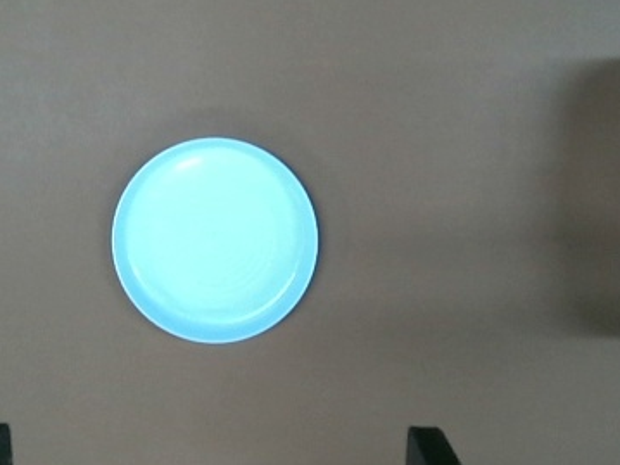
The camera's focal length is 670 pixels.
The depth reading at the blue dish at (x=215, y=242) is 61.1 centimeters.
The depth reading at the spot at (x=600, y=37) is 61.7 centimeters.
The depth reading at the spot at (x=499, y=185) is 62.7 centimeters.
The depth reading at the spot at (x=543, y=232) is 63.4 centimeters.
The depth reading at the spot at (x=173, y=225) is 60.7 centimeters.
